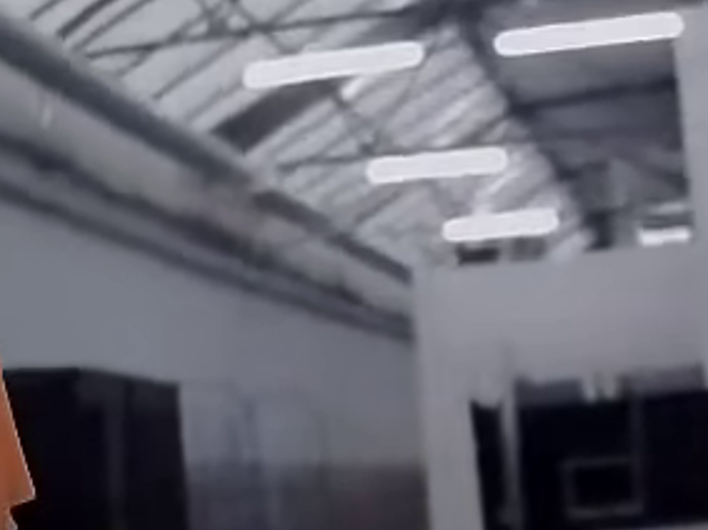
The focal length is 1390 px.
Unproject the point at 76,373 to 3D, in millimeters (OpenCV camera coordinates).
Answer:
(-1915, 757, 9174)

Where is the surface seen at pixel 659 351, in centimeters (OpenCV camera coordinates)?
(226.9, 65.8, 1016.1)

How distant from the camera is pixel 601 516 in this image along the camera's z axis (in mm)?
8327

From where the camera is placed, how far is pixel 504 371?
10.77 metres

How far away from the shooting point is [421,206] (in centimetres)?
1213.1

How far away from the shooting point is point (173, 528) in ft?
31.85

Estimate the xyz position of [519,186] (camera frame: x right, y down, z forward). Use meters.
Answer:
(1.405, -0.670, 11.715)

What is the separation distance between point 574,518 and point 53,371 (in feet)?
11.61

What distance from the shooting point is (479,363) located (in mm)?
10911

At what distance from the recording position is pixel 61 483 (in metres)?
8.99

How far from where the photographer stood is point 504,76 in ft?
38.97

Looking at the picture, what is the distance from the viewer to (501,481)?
8.51 meters

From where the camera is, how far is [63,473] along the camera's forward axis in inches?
354.78
